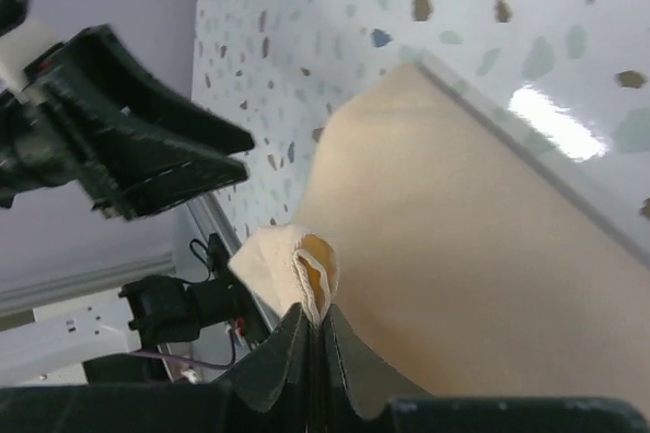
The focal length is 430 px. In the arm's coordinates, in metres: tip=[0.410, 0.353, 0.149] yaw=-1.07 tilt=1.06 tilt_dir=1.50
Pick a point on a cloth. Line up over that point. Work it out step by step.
Cloth: pixel (480, 283)
Going straight down, the gripper lands at: (510, 247)
Error right in the picture ≈ -0.006 m
Error up in the picture ≈ -0.019 m
Picture right, in the arm's axes = (cos(yaw), sin(yaw)) = (cos(-1.07), sin(-1.07)) = (0.480, -0.877)
Picture up, in the arm's axes = (-sin(yaw), cos(yaw)) = (0.877, 0.480)
Move = error right * picture right + error up * picture up = -0.006 * (0.480, -0.877) + (-0.019) * (0.877, 0.480) = (-0.020, -0.004) m
Goal = tip + move = (0.410, 0.353) + (-0.020, -0.004) = (0.390, 0.349) m
Distance to move = sqrt((-0.020)^2 + (-0.004)^2) = 0.02040 m
Lined up already (within 0.02 m)? 0.02040 >= 0.02, so no
